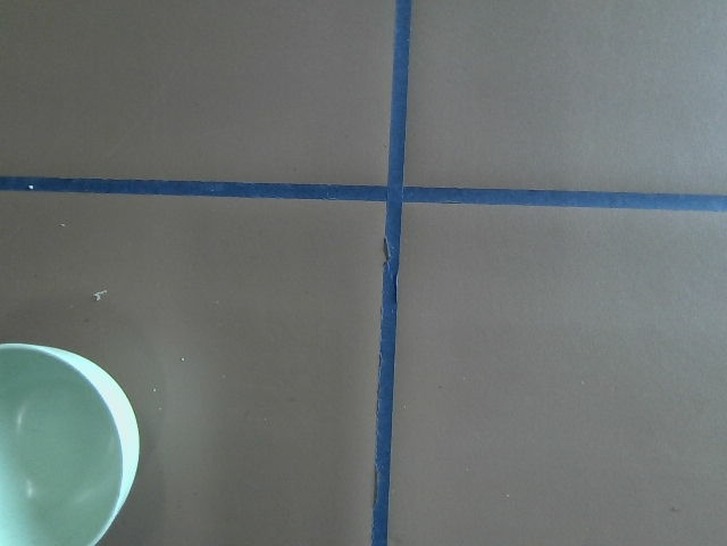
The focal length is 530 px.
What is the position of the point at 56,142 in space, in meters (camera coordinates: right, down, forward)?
(-0.214, -0.089, 0.364)

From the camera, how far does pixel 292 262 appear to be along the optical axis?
35.1cm

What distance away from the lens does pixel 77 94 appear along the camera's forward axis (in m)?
0.362

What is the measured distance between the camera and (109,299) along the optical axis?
36.2 cm

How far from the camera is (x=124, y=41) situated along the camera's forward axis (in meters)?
0.359

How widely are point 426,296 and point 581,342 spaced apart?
0.336 ft

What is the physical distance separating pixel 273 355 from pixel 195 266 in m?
0.080

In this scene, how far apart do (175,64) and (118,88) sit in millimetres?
43

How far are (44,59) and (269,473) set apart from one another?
1.066 ft

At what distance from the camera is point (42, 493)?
1.164 ft

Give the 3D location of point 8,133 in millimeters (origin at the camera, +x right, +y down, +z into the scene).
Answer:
(-250, -96, 366)

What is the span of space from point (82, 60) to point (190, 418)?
25.7 centimetres

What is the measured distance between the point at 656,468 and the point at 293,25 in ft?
1.217

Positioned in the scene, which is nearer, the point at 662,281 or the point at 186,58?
the point at 662,281

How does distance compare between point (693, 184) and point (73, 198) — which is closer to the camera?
point (693, 184)

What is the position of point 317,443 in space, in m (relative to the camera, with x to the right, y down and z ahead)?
(-0.032, 0.114, 0.350)

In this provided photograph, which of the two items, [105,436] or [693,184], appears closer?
[693,184]

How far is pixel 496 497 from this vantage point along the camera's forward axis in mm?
341

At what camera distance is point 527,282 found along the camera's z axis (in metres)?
0.339

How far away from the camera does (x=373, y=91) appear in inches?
13.62

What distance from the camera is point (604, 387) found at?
33.5 centimetres
